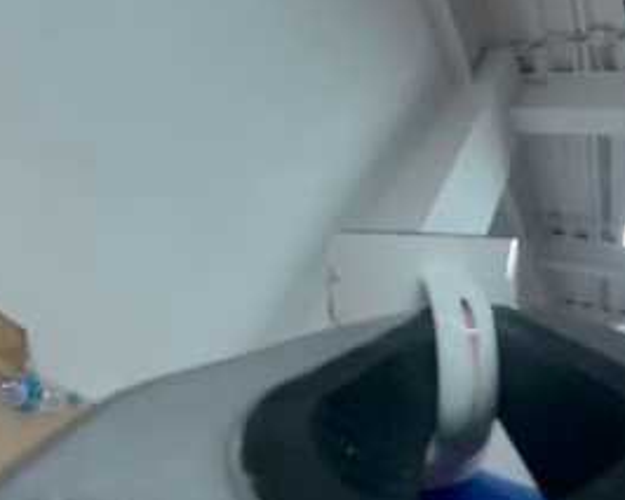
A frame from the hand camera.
What's the camera's distance to the spot at pixel (536,26)?
Answer:
1.3 m
Depth to the spot at pixel (308,235), please.
Answer:
1.2 m
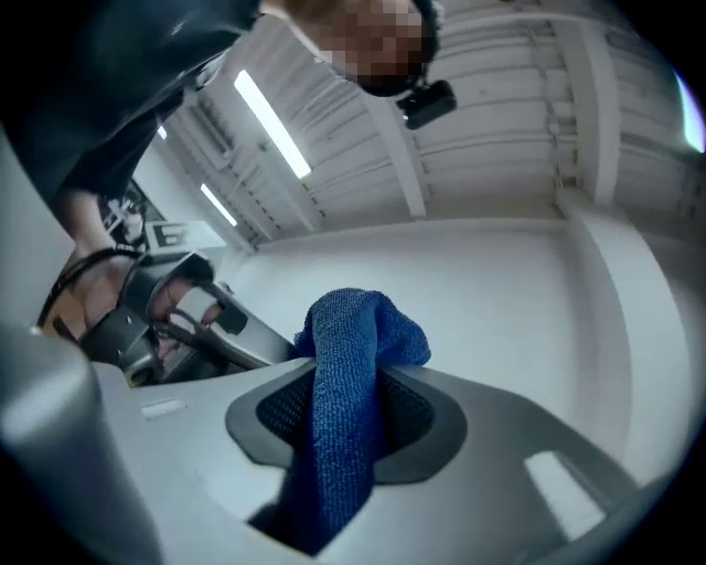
What's the camera's distance to the spot at pixel (420,179)?
Answer:
1.3 m
Depth to the spot at pixel (250,304), please.
Answer:
2.2 m
